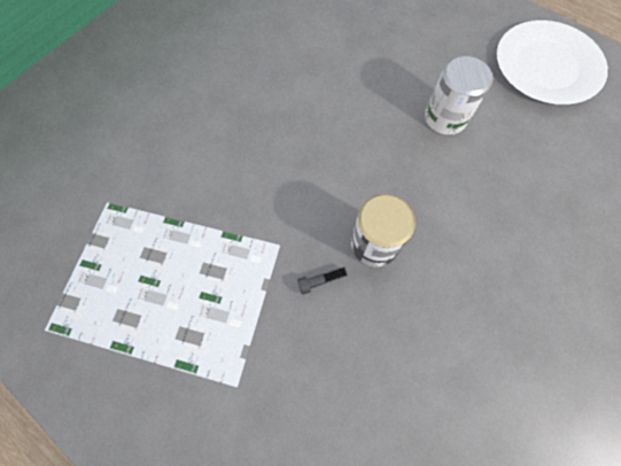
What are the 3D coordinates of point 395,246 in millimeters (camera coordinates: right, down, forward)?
(107, 16, 480)

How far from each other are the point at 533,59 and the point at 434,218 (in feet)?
1.261

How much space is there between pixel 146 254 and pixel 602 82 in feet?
2.734

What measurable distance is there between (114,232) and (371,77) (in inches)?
20.61

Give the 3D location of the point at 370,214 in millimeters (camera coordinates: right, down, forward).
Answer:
(77, -25, 491)

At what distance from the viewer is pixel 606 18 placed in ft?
5.941

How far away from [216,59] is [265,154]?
0.771 ft

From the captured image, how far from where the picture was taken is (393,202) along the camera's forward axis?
1.627 ft

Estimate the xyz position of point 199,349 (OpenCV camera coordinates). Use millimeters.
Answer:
(-159, 165, 545)

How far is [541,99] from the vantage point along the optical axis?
2.158 ft

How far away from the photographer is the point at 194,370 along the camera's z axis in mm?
537

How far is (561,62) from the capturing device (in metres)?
0.697

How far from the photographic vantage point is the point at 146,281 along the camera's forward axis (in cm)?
57.8

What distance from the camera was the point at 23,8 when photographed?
0.649m

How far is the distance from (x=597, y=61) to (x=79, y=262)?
95.7cm

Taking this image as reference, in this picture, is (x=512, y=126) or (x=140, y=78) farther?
(x=140, y=78)

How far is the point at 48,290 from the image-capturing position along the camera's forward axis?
0.576 metres

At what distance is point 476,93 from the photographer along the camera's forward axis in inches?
21.77

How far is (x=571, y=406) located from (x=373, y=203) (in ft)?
1.240
